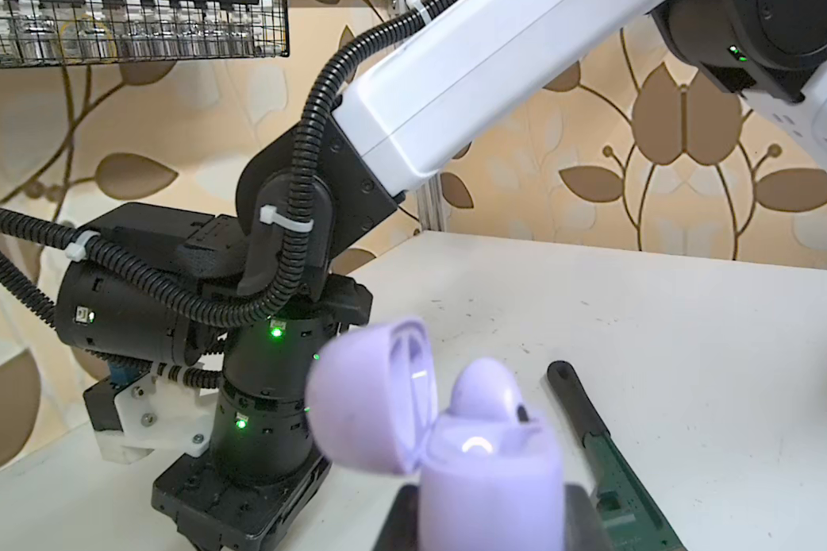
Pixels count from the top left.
How far the fingers are from the open lilac case seen at (490, 529) (centimetres)? Just the number.
Answer:
3.3
